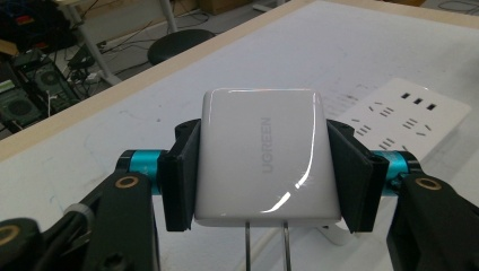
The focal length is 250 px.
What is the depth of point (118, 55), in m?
2.029
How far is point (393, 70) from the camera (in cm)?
37.0
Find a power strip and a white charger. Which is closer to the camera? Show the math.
Power strip: pixel (406, 116), depth ≈ 25.8 cm
White charger: pixel (267, 184), depth ≈ 7.2 cm
Depths: 7.2 < 25.8
Closer to the camera: white charger
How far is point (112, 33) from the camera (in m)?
1.630
